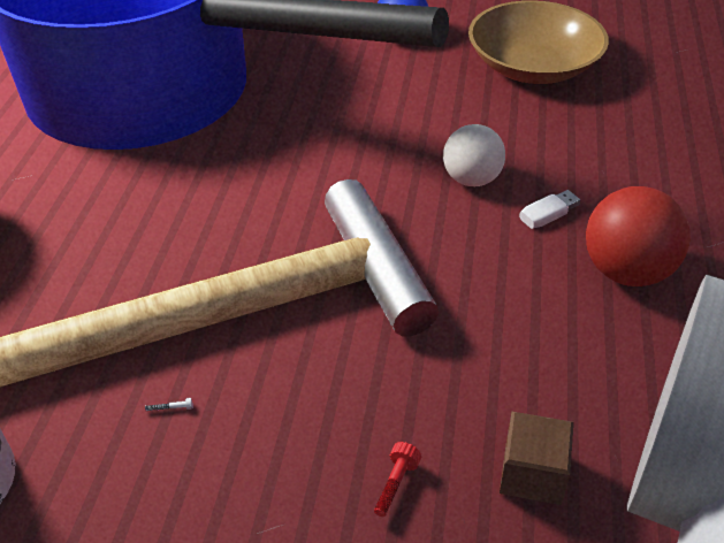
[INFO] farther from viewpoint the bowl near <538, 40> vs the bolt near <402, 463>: The bowl.
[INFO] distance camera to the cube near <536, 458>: 38.9 cm.
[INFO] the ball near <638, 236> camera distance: 46.3 cm.
